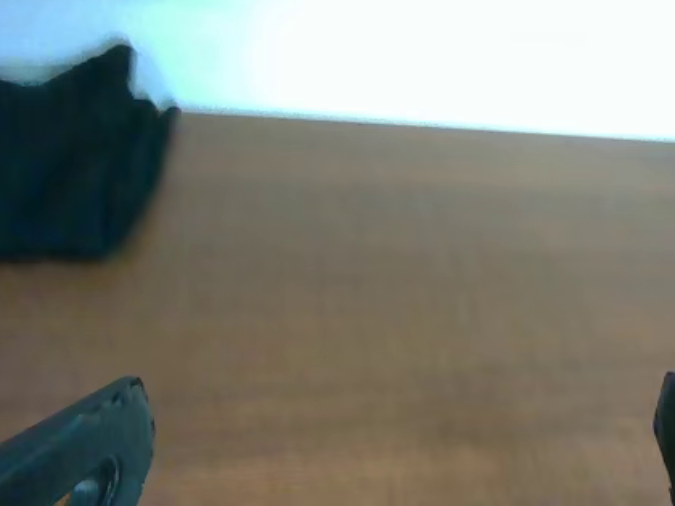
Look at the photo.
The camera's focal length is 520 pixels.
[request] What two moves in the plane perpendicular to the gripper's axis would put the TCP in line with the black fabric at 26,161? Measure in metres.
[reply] 0.286 m to the left, 0.060 m down
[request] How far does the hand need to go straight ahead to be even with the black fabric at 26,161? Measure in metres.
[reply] around 0.293 m
